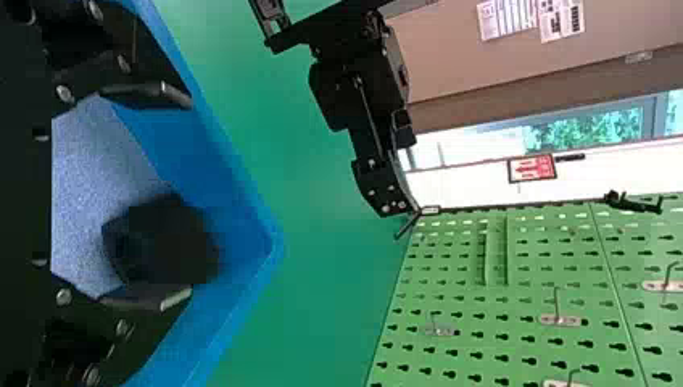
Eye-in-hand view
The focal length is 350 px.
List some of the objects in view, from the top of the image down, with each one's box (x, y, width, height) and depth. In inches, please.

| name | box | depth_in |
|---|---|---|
| black object | [554, 153, 32, 10] | 51.8 |
| red sign | [507, 155, 50, 29] | 53.0 |
| black object | [604, 190, 60, 24] | 32.4 |
| black object | [101, 194, 118, 90] | 13.3 |
| green pegboard | [367, 195, 316, 192] | 31.5 |

